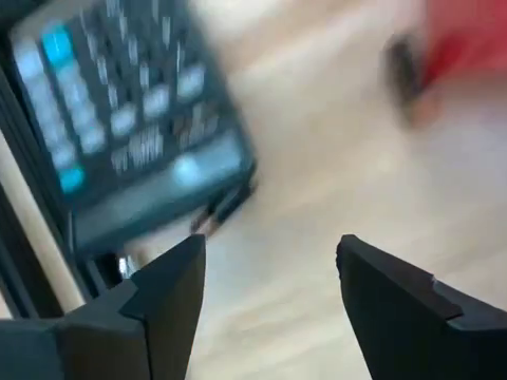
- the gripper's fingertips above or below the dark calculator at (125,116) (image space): below
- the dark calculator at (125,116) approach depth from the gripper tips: 8.6 centimetres
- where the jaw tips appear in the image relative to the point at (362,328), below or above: above
